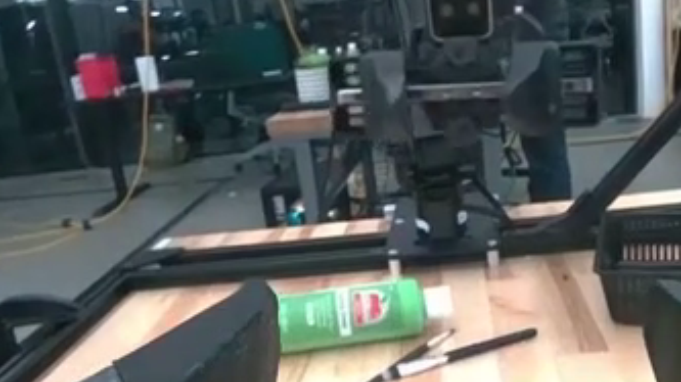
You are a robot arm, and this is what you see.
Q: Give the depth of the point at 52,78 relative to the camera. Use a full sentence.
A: The distance from the camera to the point at 52,78 is 422 centimeters.
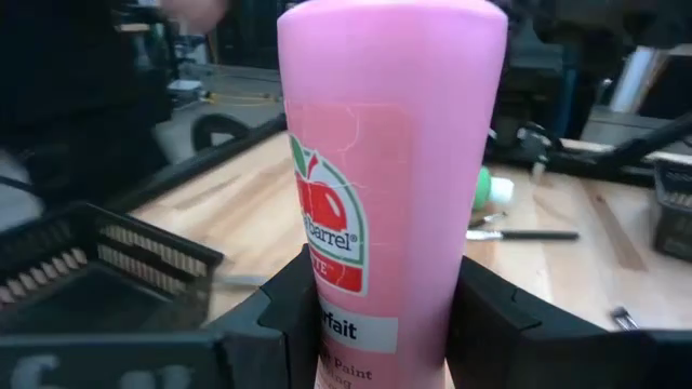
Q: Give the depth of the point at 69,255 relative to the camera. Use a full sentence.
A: The distance from the camera to the point at 69,255 is 27 centimeters.
